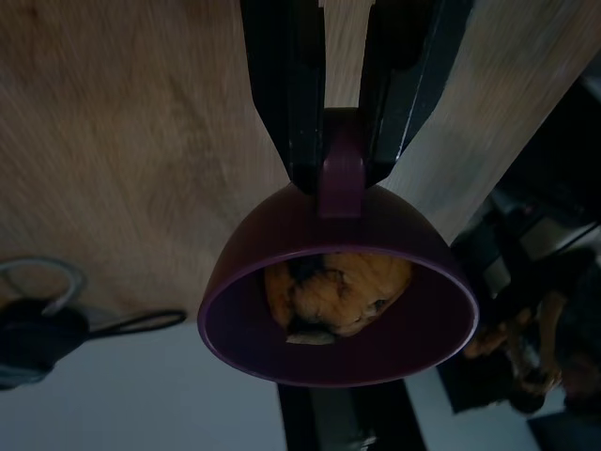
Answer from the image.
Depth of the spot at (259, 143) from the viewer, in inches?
The camera is 9 in from the spot at (259, 143).
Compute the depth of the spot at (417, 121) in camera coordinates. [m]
Roughly 0.07 m from the viewpoint.
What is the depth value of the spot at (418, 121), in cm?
Looks like 7 cm.
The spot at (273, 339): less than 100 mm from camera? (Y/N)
N
